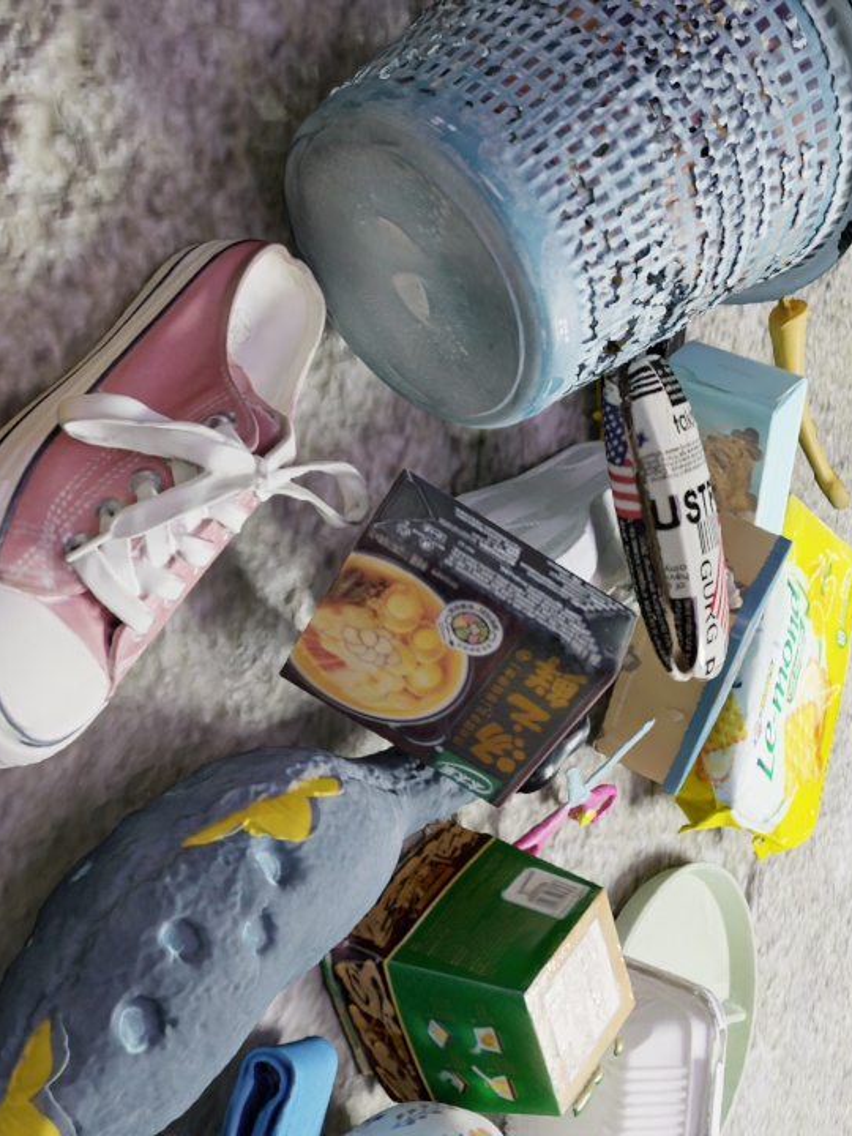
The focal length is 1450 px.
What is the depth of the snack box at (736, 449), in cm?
85.5
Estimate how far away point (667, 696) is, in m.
0.808
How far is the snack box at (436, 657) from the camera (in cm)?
60.6
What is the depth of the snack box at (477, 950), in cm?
71.1
